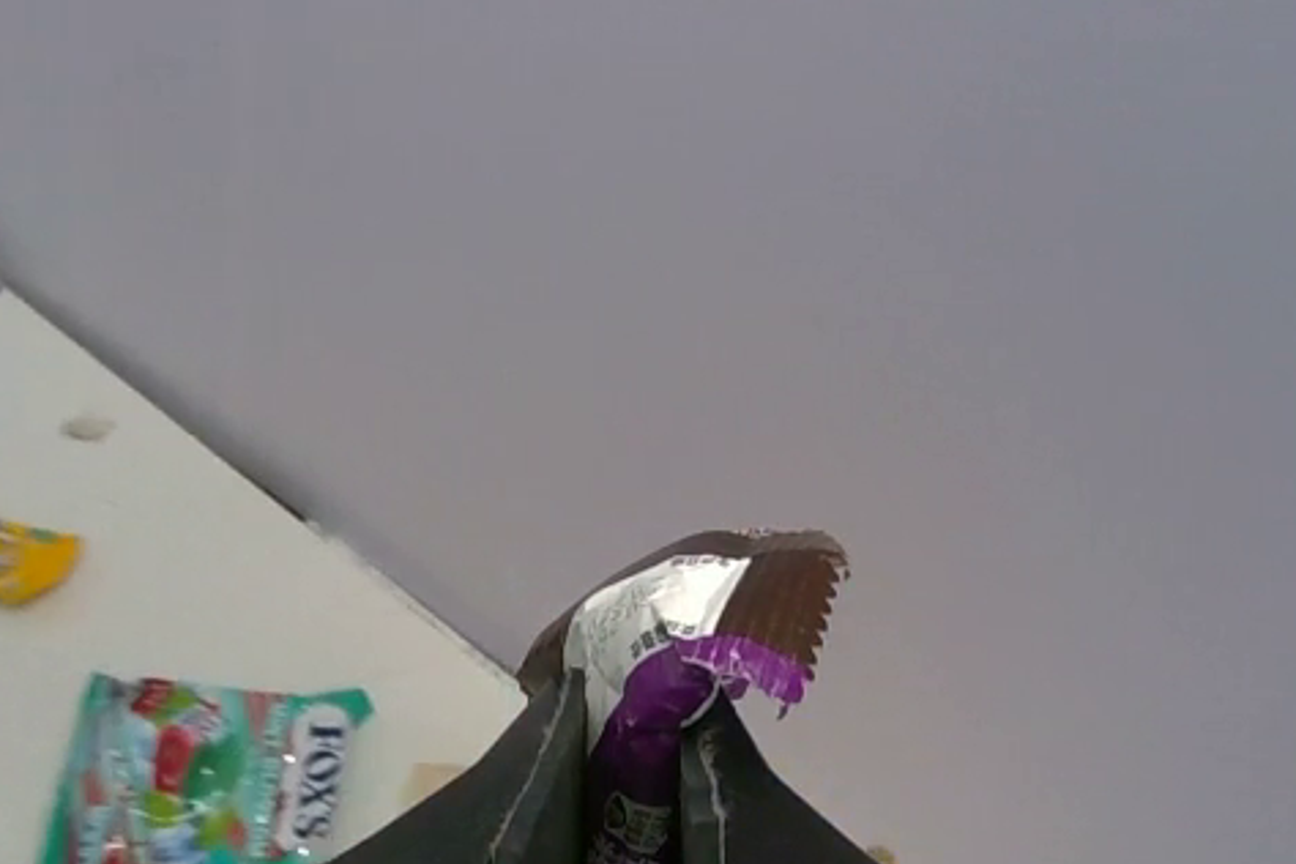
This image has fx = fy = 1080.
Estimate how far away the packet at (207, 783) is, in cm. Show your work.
True size ~ 14.7 cm
Edge pixels: (64, 773), (337, 792)
Size in the image = sqrt((337 - 64)**2 + (792 - 773)**2) = 274 px
Depth = focal length * true size / size in the image = 1080 * 14.7 / 274 = 57.9 cm
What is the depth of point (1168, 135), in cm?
36.9
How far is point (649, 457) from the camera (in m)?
0.574
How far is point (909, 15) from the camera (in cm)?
39.2
